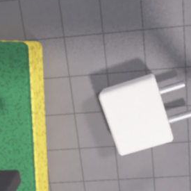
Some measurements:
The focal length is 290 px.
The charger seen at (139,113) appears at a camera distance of 17.1 cm.
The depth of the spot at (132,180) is 20.1 cm.
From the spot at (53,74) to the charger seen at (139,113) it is 6.4 cm.
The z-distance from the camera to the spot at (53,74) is 19.6 cm.
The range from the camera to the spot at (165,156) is 19.4 cm.
